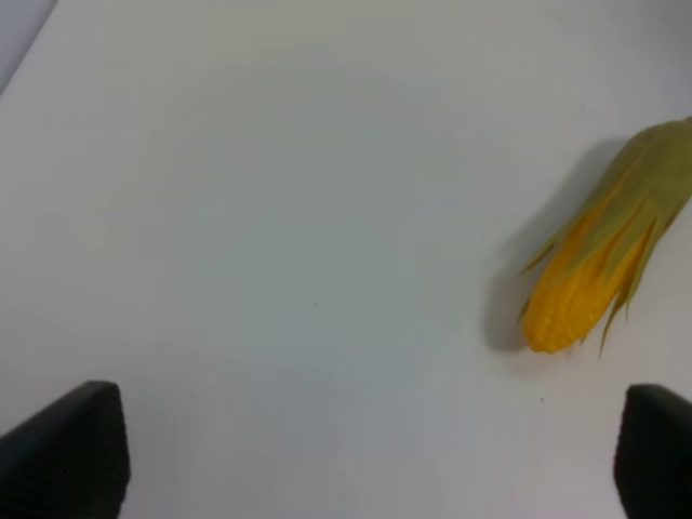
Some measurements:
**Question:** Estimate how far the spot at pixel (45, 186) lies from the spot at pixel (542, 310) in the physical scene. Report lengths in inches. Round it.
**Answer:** about 12 inches

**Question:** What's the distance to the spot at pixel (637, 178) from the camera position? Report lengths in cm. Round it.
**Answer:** about 35 centimeters

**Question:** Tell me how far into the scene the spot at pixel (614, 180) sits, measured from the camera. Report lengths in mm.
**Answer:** about 362 millimeters

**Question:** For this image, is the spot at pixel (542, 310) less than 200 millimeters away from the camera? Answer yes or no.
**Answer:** no

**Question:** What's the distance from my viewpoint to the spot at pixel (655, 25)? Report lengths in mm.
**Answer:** about 478 millimeters

